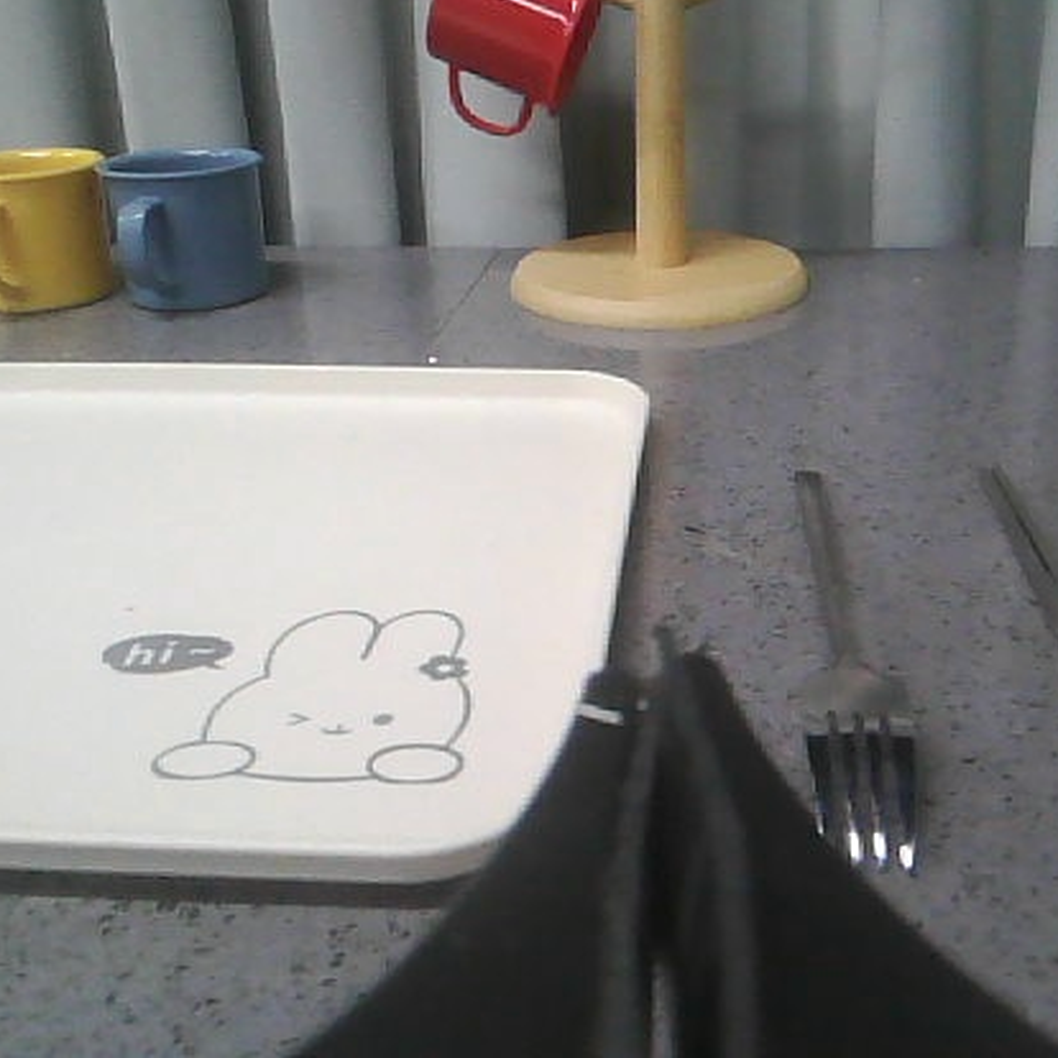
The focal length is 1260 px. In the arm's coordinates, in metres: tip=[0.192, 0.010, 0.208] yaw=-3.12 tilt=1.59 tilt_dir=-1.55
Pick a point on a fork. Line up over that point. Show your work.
Fork: at (857, 711)
Going straight down, the gripper lands: below the picture
Error right in the picture ≈ 0.042 m
Error up in the picture ≈ 0.144 m
Picture right, in the arm's axes = (cos(yaw), sin(yaw)) = (cos(-3.12), sin(-3.12)) = (-1.000, -0.022)
Picture up, in the arm's axes = (-sin(yaw), cos(yaw)) = (0.022, -1.000)
Move = error right × picture right + error up × picture up = 0.042 × (-1.000, -0.022) + 0.144 × (0.022, -1.000) = (-0.039, -0.145) m
Target = tip + move = (0.192, 0.010) + (-0.039, -0.145) = (0.153, -0.135) m
Distance to move = √((-0.039)² + (-0.145)²) = 0.150 m
Lined up to begin with (within 0.02 m)? 0.150 ≥ 0.02, so no
